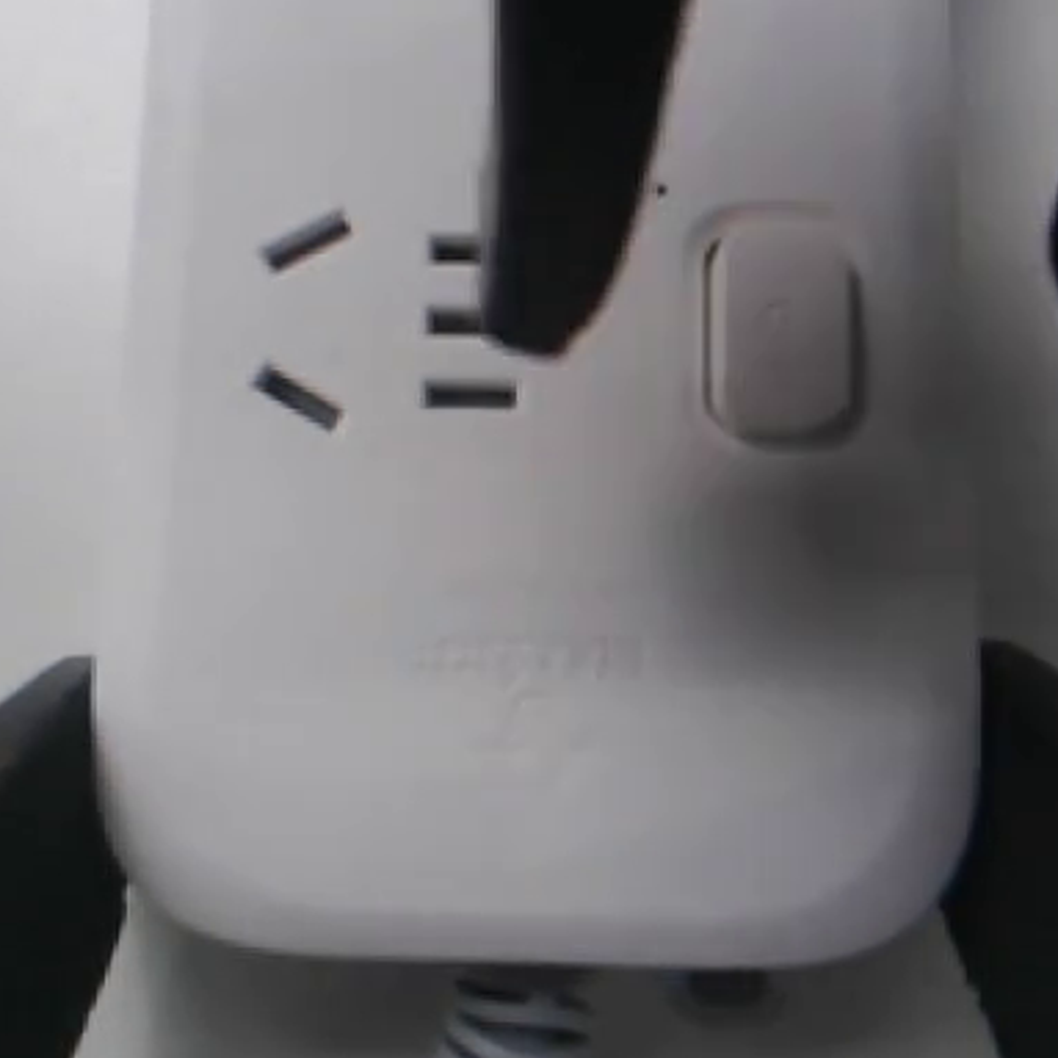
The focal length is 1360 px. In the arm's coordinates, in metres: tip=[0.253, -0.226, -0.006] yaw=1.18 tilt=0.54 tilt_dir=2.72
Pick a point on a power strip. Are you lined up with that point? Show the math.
Power strip: pixel (526, 642)
Where the gripper would land: (538, 803)
Gap right in the image ≈ -0.001 m
Gap up in the image ≈ 0.014 m
Image right, in the arm's axes = (cos(yaw), sin(yaw)) = (cos(1.18), sin(1.18)) = (0.381, 0.925)
Image up, in the arm's axes = (-sin(yaw), cos(yaw)) = (-0.925, 0.381)
Move = gap right · image right + gap up · image up = -0.001 · (0.381, 0.925) + 0.014 · (-0.925, 0.381) = (-0.013, 0.004) m
New position = tip + move = (0.253, -0.226) + (-0.013, 0.004) = (0.240, -0.222) m
Distance to move = √((-0.013)² + 0.004²) = 0.014 m
Lined up (within 0.02 m)? 0.014 < 0.02, so yes
